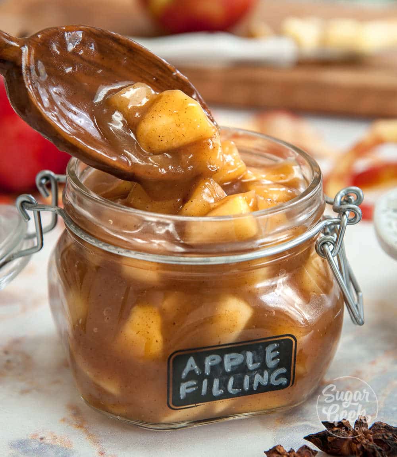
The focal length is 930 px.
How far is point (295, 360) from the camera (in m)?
0.345
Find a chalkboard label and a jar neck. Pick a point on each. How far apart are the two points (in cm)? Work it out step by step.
Chalkboard label: pixel (230, 370), depth: about 33.7 cm
Jar neck: pixel (186, 228), depth: about 32.2 cm
Gap in the image plane: about 5.4 cm
Depth gap = 33.7 - 32.2 = 1.5 cm
Straight-line distance = sqrt(gap in the image plane^2 + depth gap^2) = sqrt(5.4^2 + 1.5^2) = 5.6 cm
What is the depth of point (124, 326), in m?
0.330
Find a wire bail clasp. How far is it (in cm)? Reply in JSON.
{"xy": [338, 248], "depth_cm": 34.8}
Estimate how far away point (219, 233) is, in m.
0.323
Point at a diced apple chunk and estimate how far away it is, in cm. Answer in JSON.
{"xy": [173, 122], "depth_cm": 34.0}
